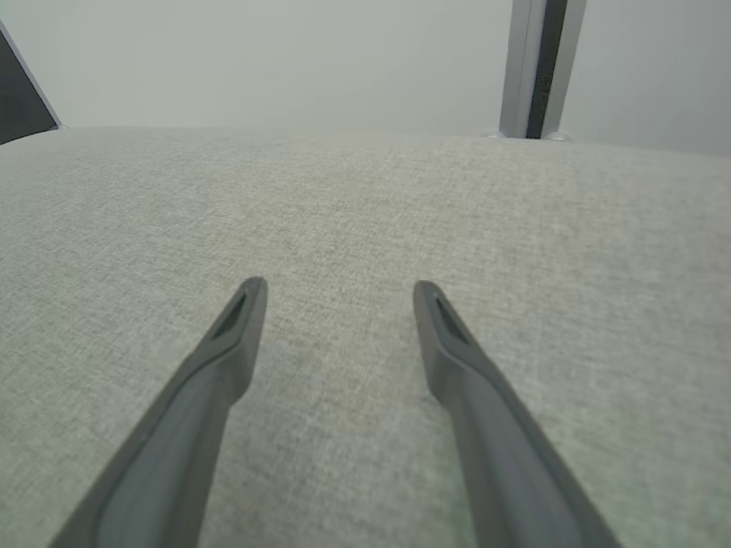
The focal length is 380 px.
Operator: Give me the depth of pixel column 395, row 294. Answer in cm. Digits only.
Robot: 12
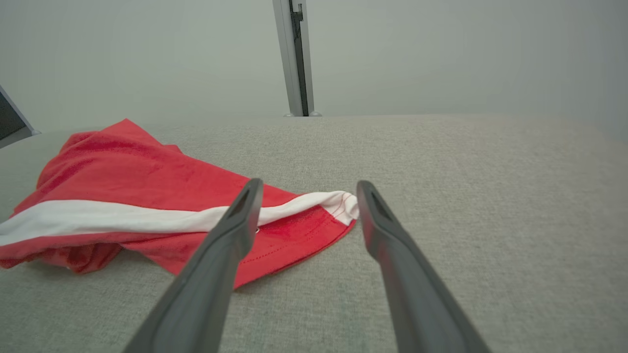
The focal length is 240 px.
Operator: Give me the depth of pixel column 312, row 129. Answer in cm. Digits only.
Robot: 34
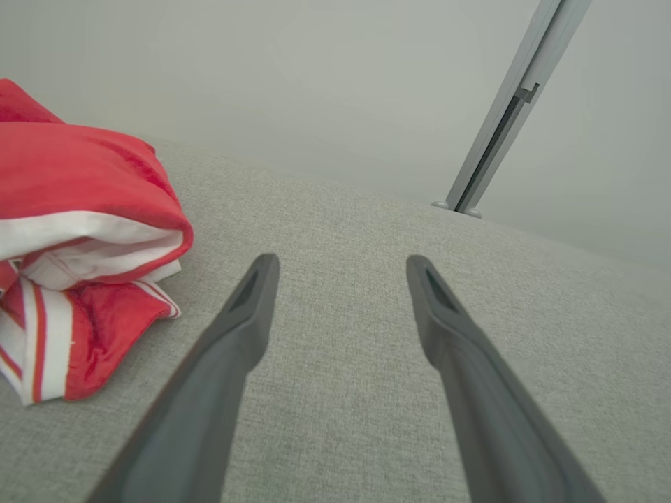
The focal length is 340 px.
Operator: Give me the depth of pixel column 431, row 186. Answer in cm. Digits only.
Robot: 70
